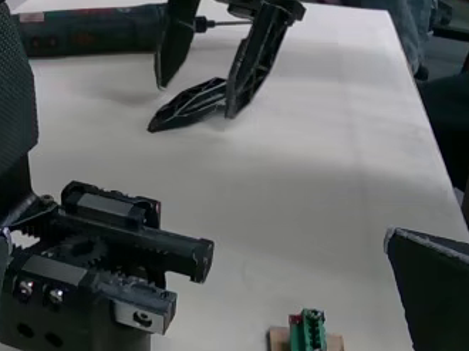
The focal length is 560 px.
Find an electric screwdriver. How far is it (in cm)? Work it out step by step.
Position in the image: (87, 31)
Edges: (90, 9), (92, 54)
Span in the image = √((92 - 90)² + (54 - 9)²) = 45 px
Actual span ≈ 3.6 cm
Distance = focal length · actual span / span in the image = 560 · 3.6 / 45 = 44.8 cm
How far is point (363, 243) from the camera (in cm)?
28.3
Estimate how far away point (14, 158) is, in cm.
16.9
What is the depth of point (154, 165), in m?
0.34
